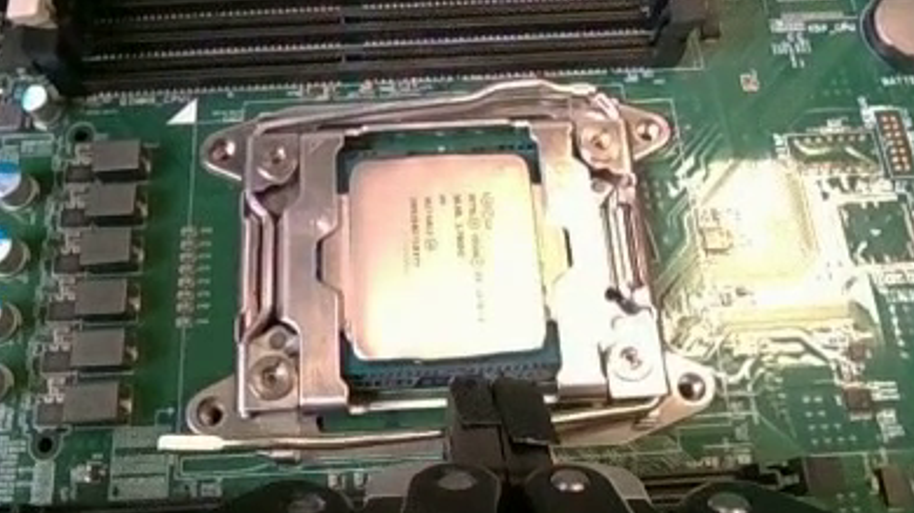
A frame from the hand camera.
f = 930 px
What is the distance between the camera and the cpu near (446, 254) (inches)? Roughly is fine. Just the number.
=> 7
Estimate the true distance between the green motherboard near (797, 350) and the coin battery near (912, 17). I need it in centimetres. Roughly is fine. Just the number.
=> 9
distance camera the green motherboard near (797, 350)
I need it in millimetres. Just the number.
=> 187
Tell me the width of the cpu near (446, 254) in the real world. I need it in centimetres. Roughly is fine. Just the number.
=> 4
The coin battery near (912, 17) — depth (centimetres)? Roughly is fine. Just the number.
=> 21
